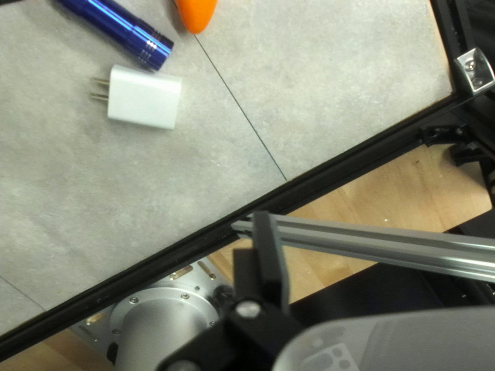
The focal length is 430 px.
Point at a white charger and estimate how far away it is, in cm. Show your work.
Position in the image: (141, 98)
Endpoints: (130, 121), (139, 70)
Size in the image = √((139 - 130)² + (121 - 70)²) = 52 px
Actual size ≈ 3.9 cm
Distance = focal length × actual size / size in the image = 430 × 3.9 / 52 = 32.2 cm
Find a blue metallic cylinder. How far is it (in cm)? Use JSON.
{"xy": [152, 53], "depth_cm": 31.1}
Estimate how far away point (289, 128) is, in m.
0.375
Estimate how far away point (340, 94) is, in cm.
36.1
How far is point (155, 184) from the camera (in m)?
0.396
